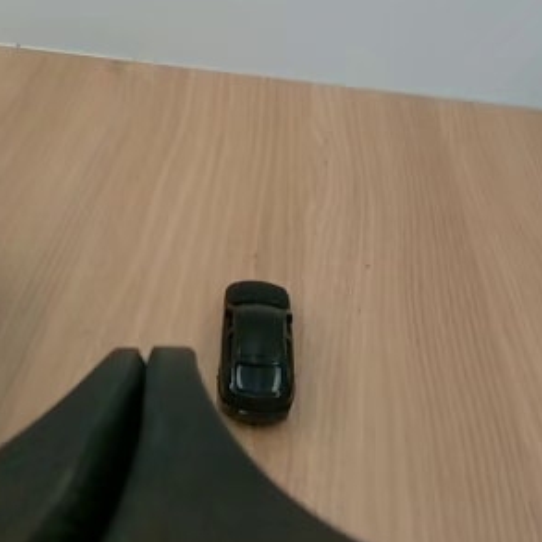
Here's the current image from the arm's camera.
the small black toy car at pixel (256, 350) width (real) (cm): 2.6
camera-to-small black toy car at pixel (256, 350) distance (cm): 26.0
